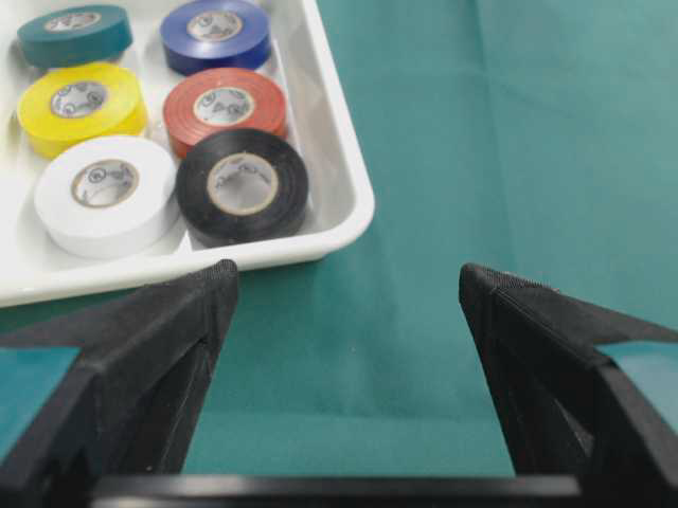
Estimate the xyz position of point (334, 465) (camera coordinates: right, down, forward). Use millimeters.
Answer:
(3, 93, 290)

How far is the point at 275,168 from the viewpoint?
36.1cm

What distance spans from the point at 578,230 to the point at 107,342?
321 mm

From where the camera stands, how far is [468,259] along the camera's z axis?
361mm

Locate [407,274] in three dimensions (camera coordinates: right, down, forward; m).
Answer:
(0.042, 0.013, 0.355)

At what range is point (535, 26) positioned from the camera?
49.8 centimetres

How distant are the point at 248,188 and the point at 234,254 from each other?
0.084 m

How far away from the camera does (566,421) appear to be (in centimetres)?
12.6

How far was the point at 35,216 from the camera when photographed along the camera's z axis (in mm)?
377

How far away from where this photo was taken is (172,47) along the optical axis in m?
0.446

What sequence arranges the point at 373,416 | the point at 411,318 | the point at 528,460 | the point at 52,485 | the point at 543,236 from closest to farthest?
the point at 52,485 → the point at 528,460 → the point at 373,416 → the point at 411,318 → the point at 543,236

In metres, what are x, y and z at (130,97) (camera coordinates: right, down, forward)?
(-0.121, -0.093, 0.411)

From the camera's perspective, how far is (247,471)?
0.949 feet

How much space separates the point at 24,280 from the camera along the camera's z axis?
304 millimetres

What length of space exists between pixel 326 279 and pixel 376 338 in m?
0.043

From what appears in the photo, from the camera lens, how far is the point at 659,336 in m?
0.104

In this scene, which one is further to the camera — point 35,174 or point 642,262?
point 35,174

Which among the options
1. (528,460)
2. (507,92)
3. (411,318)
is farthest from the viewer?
(507,92)

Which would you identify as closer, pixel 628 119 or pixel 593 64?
pixel 628 119

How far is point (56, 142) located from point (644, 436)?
14.86 inches

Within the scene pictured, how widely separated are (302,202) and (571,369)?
0.869 feet

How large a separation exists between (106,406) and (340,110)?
0.968 ft

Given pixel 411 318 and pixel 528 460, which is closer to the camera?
pixel 528 460
